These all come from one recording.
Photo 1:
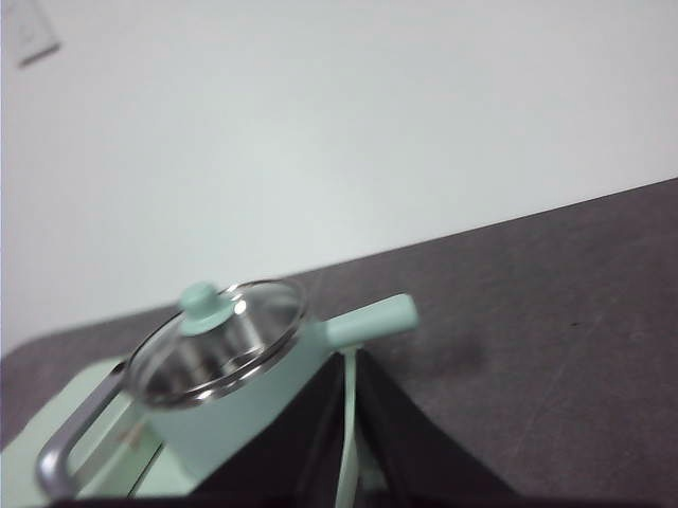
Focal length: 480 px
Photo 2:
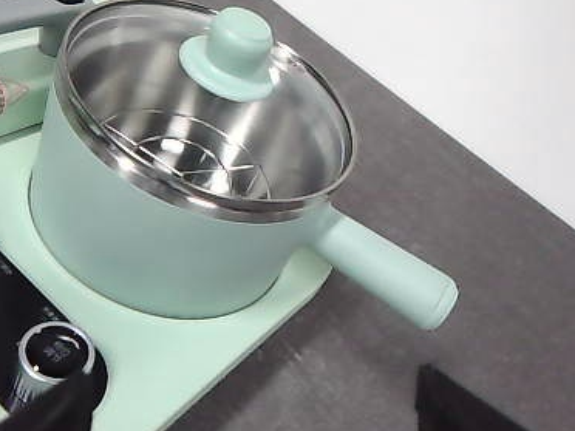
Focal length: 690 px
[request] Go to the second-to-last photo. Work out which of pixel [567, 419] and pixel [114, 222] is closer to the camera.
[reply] pixel [567, 419]
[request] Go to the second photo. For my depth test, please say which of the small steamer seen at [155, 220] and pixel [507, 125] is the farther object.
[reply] pixel [507, 125]
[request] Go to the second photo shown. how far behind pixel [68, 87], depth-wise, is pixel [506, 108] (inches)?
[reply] 15.9
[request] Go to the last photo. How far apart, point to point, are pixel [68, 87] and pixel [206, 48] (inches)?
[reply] 2.6
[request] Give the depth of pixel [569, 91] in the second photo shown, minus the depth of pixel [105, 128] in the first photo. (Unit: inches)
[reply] -5.1
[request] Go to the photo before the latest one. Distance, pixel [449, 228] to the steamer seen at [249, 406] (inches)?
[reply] 20.3
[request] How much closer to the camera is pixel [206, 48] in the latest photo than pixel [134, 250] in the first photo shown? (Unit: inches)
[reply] 22.4
